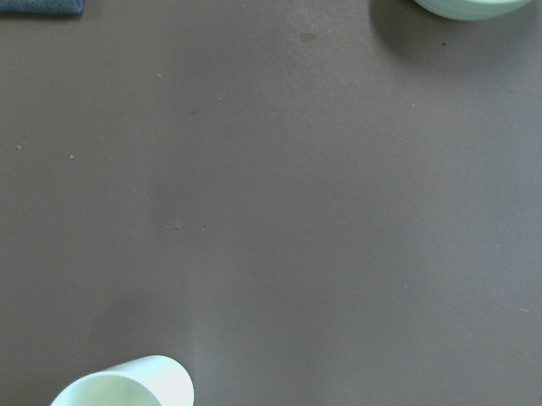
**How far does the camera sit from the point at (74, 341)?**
299 millimetres.

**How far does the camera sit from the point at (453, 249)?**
295 millimetres.

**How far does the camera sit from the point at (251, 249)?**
302 millimetres.

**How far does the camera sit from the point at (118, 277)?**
304 millimetres.

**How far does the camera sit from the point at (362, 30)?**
323 millimetres.

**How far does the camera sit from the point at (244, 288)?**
298 millimetres.

